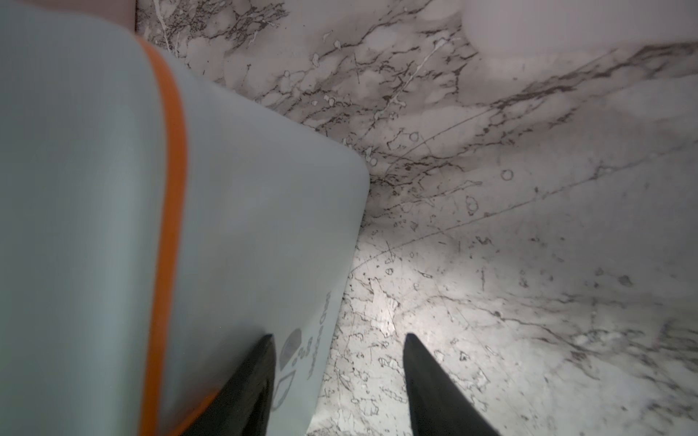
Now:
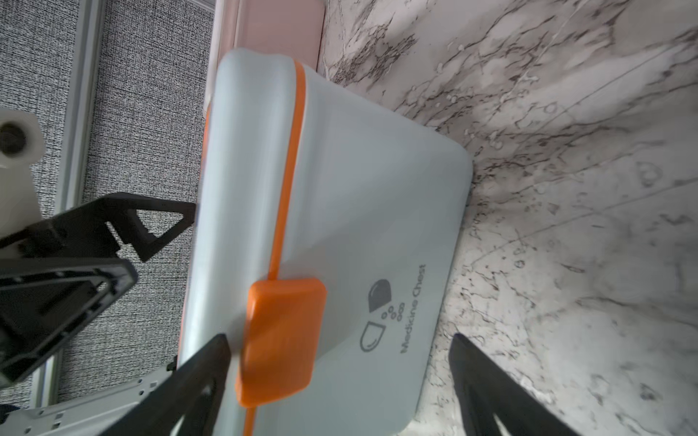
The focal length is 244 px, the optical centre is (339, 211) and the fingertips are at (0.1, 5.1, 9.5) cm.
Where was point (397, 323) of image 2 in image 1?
[305, 358]
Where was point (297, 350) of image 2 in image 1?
out of view
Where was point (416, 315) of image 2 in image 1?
[321, 339]
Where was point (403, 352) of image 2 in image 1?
[310, 377]
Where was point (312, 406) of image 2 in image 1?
out of view
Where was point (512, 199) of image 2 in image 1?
[384, 215]
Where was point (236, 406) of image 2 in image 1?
out of view
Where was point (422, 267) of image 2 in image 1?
[328, 295]
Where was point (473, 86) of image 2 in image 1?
[350, 94]
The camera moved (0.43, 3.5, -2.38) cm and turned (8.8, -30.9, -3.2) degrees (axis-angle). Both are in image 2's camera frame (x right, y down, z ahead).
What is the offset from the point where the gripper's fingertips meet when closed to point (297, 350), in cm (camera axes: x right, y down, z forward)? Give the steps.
Match in image 1: out of view, so can't triangulate
Depth ≈ 10.1 cm
Right of the camera ≈ -1.7 cm
Down from the camera ≈ 5.4 cm
From the fingertips = (right, down, depth) − fingertips = (-1.7, 5.4, 10.1) − (0.1, 5.1, 9.5) = (-1.8, 0.3, 0.6) cm
Between the fingers? yes
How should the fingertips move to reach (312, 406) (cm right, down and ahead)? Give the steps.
Match in image 1: out of view, so can't triangulate
Depth ≈ 12.3 cm
Right of the camera ≈ -1.4 cm
Down from the camera ≈ 9.2 cm
From the fingertips = (right, down, depth) − fingertips = (-1.4, 9.2, 12.3) − (0.1, 5.1, 9.5) = (-1.5, 4.1, 2.8) cm
Between the fingers? no
